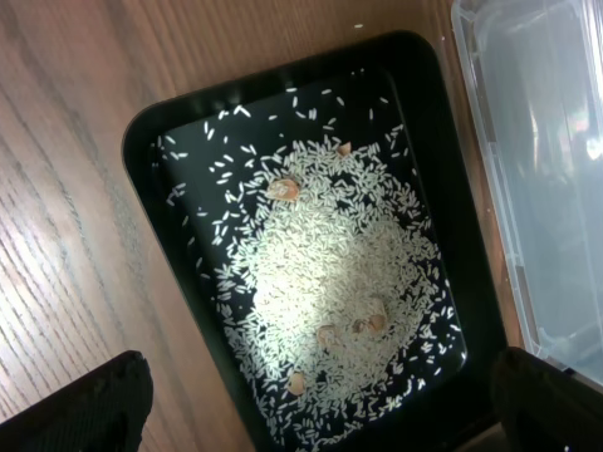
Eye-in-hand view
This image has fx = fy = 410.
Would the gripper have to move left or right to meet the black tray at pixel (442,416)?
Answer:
right
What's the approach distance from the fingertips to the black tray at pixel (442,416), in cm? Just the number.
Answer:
15.3
